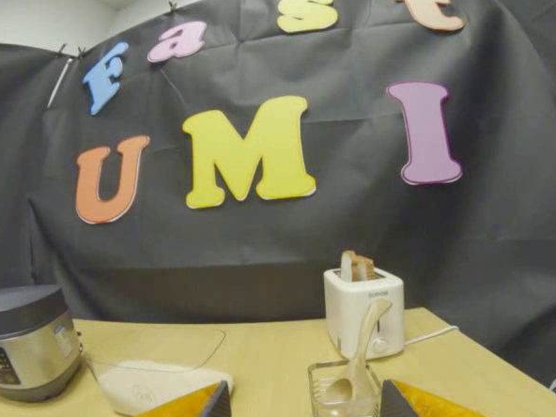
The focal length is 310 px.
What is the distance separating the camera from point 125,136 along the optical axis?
89.7 cm

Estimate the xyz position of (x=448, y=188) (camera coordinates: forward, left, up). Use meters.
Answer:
(0.671, -0.405, 0.075)

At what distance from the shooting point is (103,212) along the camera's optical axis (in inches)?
33.92

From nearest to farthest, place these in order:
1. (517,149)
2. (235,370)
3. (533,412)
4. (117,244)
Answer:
1. (533,412)
2. (235,370)
3. (517,149)
4. (117,244)

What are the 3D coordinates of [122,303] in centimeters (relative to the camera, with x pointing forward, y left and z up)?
(82.7, 48.7, -30.4)

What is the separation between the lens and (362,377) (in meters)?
0.278

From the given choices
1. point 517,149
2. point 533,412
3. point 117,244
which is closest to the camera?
point 533,412

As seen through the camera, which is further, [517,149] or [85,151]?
[85,151]

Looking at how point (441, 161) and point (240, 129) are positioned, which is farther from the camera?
point (240, 129)

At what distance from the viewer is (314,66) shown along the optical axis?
2.594 feet

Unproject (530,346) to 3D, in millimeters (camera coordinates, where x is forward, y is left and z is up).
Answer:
(529, -663, -359)

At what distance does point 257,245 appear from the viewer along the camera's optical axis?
0.750 m

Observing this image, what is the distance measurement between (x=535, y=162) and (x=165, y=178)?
99.9 centimetres

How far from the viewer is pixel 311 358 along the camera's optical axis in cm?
50.4

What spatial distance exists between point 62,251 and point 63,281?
12.6cm

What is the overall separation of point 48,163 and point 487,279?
1.520 metres

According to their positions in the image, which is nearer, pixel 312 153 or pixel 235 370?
pixel 235 370

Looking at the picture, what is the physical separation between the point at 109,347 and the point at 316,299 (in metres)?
0.537

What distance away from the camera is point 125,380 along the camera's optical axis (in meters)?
0.309

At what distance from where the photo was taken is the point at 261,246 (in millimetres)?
747

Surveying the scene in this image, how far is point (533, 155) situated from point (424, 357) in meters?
0.651

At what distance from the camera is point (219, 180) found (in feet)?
2.614

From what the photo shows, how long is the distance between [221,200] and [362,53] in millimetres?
614
